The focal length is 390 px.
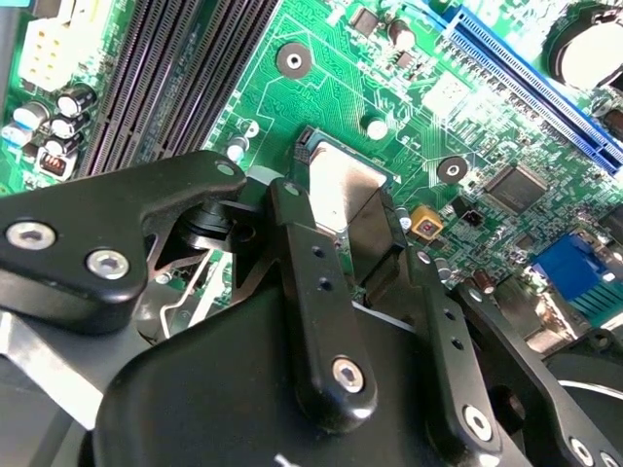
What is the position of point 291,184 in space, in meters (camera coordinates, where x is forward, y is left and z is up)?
(0.118, 0.006, 0.014)

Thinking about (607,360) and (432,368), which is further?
(607,360)

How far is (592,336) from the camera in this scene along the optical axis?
133 mm

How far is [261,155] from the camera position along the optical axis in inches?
5.92

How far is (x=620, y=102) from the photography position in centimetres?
13.7

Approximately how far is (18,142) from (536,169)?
198 millimetres

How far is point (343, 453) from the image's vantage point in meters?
0.060

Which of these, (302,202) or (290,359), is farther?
(302,202)

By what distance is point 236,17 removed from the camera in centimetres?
11.7

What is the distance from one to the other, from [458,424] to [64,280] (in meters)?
0.070

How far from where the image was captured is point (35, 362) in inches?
2.46

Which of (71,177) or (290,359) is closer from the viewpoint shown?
(290,359)

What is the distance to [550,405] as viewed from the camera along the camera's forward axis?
9.1 centimetres

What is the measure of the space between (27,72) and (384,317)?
13.2cm

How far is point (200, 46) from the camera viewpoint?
0.399 ft

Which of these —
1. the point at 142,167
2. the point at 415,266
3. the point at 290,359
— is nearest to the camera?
the point at 290,359

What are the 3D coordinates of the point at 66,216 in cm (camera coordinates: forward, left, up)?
(6.9, 4.4, 0.3)

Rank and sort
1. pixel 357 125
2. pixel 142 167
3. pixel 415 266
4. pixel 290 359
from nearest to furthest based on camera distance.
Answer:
pixel 290 359 < pixel 142 167 < pixel 415 266 < pixel 357 125

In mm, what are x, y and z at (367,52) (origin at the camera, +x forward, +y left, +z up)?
(128, -19, 60)

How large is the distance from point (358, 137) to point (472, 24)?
51mm

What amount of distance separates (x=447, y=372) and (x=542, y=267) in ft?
0.416

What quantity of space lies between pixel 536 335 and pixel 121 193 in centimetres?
17.0

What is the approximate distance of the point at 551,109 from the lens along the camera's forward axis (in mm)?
133
